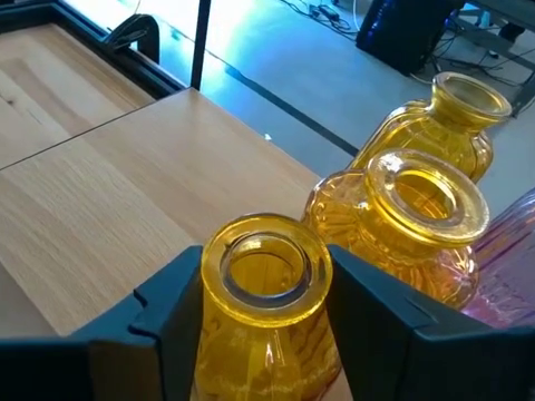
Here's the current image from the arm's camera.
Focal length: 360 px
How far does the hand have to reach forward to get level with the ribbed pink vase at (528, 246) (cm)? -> 4 cm in the pointing direction.
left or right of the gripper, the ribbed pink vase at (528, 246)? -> Easy: right.
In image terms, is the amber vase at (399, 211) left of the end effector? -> nope
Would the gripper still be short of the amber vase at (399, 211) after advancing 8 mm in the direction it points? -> yep
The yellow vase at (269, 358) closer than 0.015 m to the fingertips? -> nope
